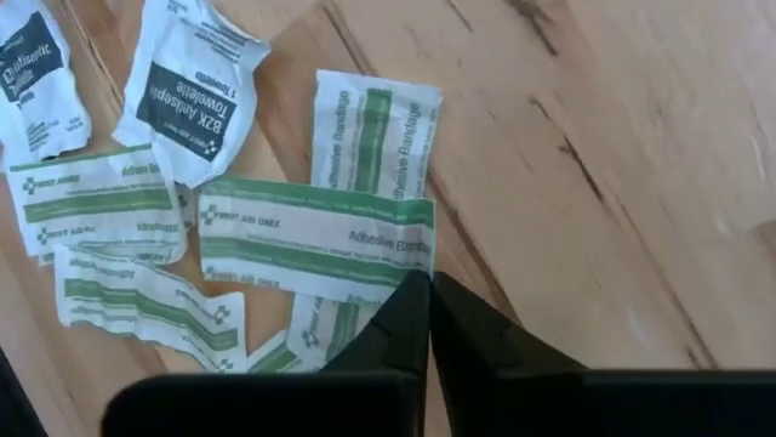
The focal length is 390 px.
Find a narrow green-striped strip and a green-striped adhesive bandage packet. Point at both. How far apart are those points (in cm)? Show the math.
Narrow green-striped strip: at (378, 96), depth ≈ 10.6 cm
Green-striped adhesive bandage packet: at (119, 295), depth ≈ 14.7 cm
Gap across the image ≈ 11.8 cm
Depth gap = 14.7 − 10.6 = 4.1 cm
Distance = √(gap across the image² + depth gap²) = √(11.8² + 4.1²) = 12.5 cm
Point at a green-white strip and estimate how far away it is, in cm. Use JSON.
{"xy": [403, 213], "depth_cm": 10.8}
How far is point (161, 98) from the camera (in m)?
0.127
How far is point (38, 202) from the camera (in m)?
0.151
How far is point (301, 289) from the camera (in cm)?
12.1
